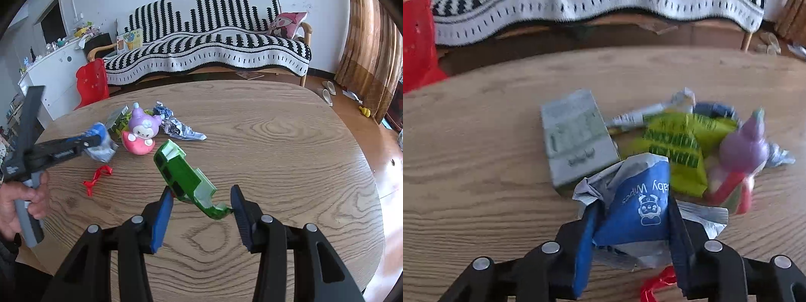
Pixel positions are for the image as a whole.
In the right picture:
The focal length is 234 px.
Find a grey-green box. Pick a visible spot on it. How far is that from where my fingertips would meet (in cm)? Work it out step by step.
Where the fingertips would meet: at (628, 206), depth ≈ 13.1 cm
Grey-green box: at (578, 137), depth ≈ 19.5 cm
Ahead = object depth − fingertip depth = 19.5 − 13.1 = 6.4 cm
Right of the fingertips ≈ -4.2 cm
Down from the fingertips ≈ -4.1 cm
Total distance = √(ahead² + right² + down²) = √(6.4² + (-4.2)² + (-4.1)²) = 8.7 cm
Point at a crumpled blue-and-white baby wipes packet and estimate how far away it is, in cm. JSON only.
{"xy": [643, 187], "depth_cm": 11.3}
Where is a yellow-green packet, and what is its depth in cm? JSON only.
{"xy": [681, 146], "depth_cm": 16.8}
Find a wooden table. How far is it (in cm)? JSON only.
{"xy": [437, 184], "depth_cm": 17.5}
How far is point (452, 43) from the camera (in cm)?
65.5
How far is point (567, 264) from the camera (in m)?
0.071
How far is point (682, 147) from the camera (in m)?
0.168
